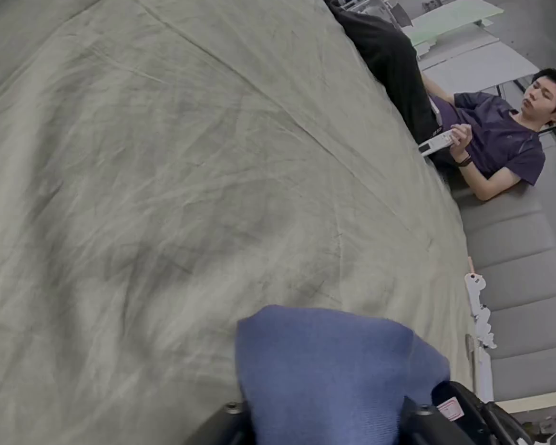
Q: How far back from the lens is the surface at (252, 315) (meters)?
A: Maybe 0.110 meters.
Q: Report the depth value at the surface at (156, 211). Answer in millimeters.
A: About 98 millimeters.
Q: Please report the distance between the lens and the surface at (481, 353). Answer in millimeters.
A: That's 548 millimeters.
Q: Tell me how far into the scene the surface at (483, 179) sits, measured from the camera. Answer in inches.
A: Looks like 30.5 inches.
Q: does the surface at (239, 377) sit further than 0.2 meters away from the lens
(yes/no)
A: No.
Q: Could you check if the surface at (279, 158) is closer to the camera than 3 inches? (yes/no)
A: No.
